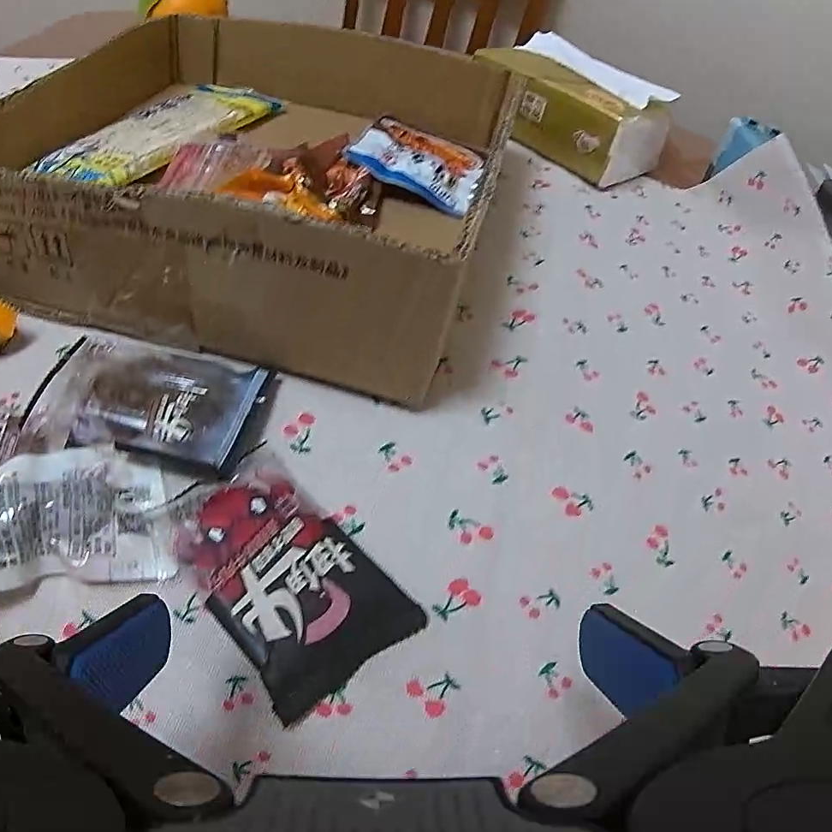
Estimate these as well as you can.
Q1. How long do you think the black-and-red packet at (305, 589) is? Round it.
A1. around 8 cm

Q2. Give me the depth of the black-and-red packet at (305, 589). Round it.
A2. The black-and-red packet at (305, 589) sits about 19 cm away.

